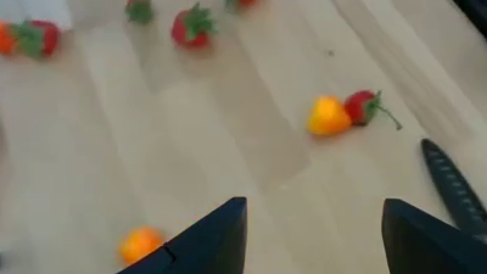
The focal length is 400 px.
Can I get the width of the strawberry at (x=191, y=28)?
0.036 m
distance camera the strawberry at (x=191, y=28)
0.350 m
